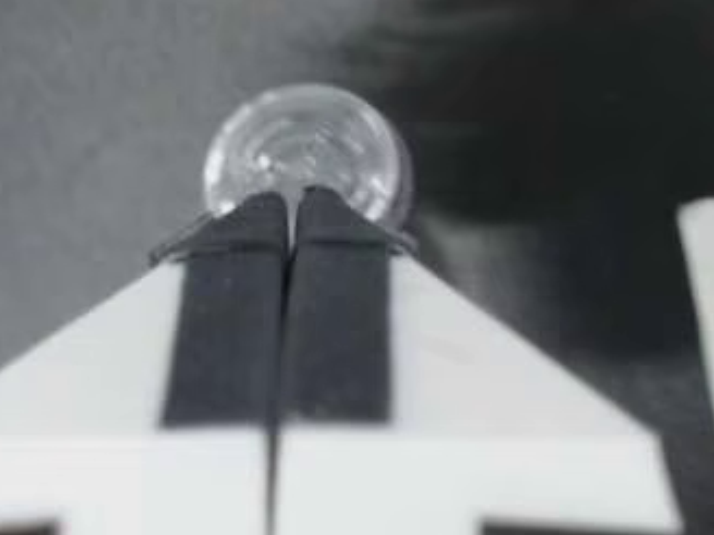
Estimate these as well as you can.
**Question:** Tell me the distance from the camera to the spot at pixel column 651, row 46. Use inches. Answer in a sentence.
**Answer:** Measured from the camera, the spot at pixel column 651, row 46 is 13.3 in away.

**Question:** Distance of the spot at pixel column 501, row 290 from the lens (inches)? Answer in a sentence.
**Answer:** In camera coordinates, the spot at pixel column 501, row 290 has a depth of 12.6 in.

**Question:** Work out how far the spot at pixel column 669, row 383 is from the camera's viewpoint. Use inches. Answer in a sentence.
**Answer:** In this image, the depth of the spot at pixel column 669, row 383 is roughly 11.9 in.

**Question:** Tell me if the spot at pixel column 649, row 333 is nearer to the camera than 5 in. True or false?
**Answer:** false

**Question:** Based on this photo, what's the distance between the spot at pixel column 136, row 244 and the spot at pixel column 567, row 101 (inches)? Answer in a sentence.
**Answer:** The spot at pixel column 567, row 101 lies at a distance from the spot at pixel column 136, row 244 of about 4.4 in.

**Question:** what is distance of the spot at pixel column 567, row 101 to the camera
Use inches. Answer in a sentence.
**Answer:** The spot at pixel column 567, row 101 is at a depth of 13.3 in.

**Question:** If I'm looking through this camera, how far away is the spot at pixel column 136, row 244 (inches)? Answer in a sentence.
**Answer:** The camera is separated from the spot at pixel column 136, row 244 by 13.6 in.

